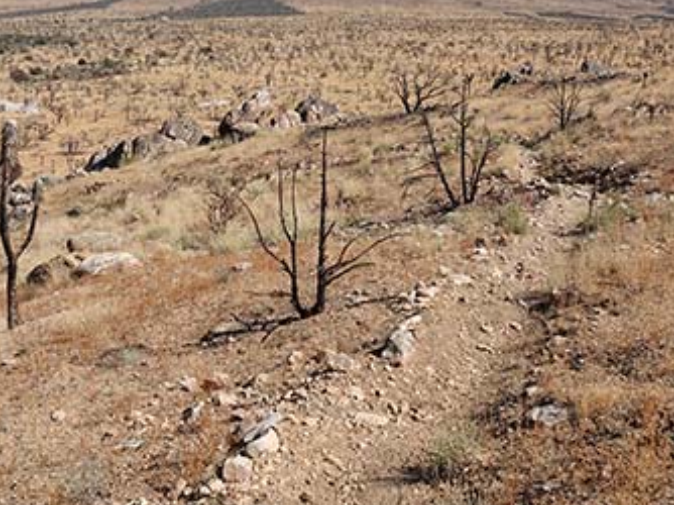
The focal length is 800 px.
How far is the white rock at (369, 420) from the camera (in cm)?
646.9
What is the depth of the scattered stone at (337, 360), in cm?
730.9
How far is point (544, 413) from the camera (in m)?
6.223
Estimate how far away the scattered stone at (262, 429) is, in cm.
621.9
